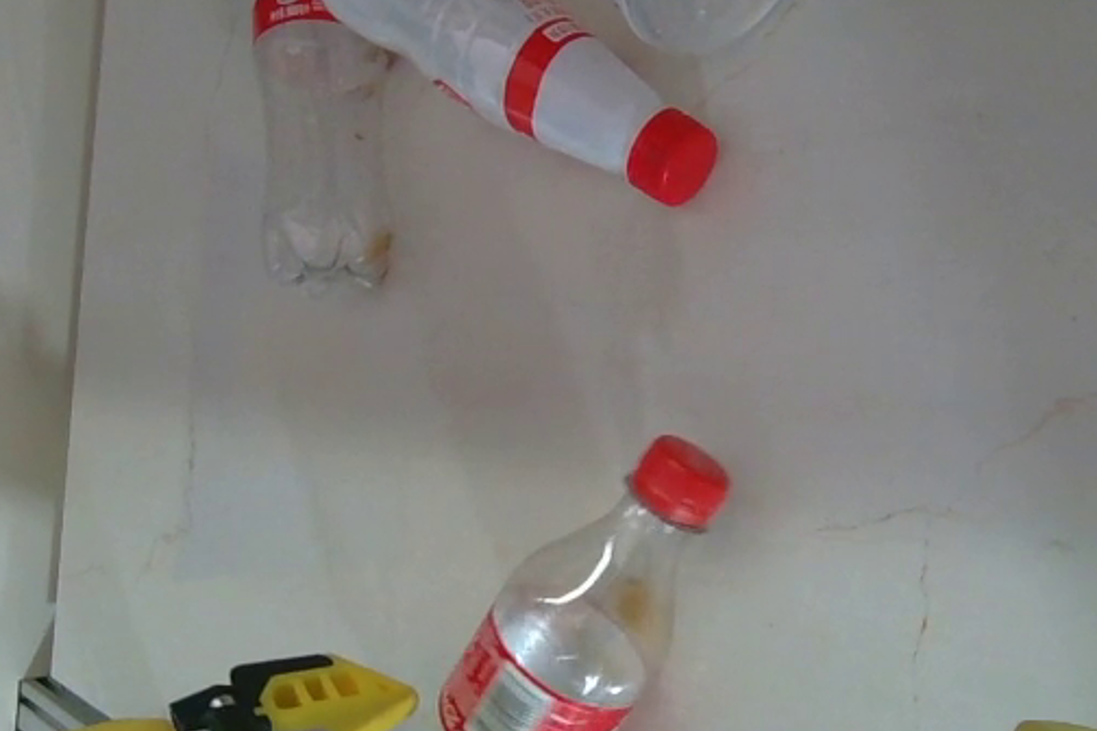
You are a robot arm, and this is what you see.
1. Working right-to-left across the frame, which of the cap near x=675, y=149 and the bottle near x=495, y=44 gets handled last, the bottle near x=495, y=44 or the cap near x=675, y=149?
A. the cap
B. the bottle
B. the bottle
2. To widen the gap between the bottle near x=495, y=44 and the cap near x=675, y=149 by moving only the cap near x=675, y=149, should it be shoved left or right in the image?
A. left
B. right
B. right
